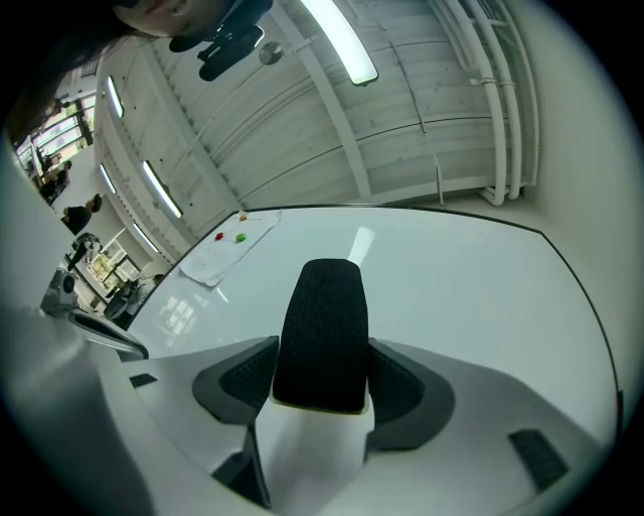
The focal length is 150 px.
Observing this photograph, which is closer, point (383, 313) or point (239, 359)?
point (239, 359)

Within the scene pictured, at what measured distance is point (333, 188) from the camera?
1.52 m

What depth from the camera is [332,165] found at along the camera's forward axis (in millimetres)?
1355

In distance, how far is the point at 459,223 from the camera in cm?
30.5

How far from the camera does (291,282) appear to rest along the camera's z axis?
0.24 m

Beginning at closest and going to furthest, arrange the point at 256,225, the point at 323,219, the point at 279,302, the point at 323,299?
the point at 323,299 → the point at 279,302 → the point at 323,219 → the point at 256,225

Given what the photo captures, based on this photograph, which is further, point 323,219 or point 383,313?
point 323,219

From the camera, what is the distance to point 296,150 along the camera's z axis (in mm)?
1326

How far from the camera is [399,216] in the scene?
35.3 centimetres

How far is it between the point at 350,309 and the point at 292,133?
1716mm

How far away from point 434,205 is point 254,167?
1962 mm

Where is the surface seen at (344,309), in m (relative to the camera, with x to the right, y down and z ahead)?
(0.016, 0.033, 0.100)

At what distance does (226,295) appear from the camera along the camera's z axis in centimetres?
24.2

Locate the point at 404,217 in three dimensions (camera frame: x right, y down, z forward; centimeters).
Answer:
(20.7, -11.1, 34.8)

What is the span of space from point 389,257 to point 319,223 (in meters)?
0.19

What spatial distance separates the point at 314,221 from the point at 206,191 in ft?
8.35

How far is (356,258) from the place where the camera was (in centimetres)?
26.2

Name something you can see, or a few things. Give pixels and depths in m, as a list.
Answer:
- eraser [322,333]: 0.093 m
